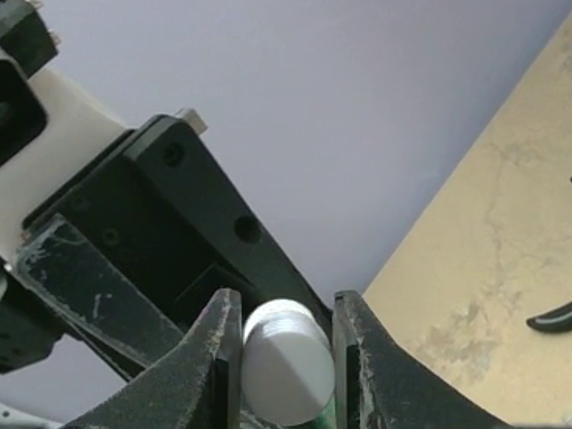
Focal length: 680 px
is the camera less than 50 cm away from the spot at pixel (187, 278)
Write 1 for yes and 0 for no.

1

depth of the spot at pixel (88, 259)

20.0 cm.

What distance separates the spot at pixel (399, 63) from the spot at pixel (212, 147)?

21.8 cm.

Where along the depth axis is the spot at pixel (220, 49), counting from the camera?

69.4 cm.

For my depth test, please say which of the spot at pixel (399, 63) and the spot at pixel (209, 214) is the farther object.

The spot at pixel (399, 63).

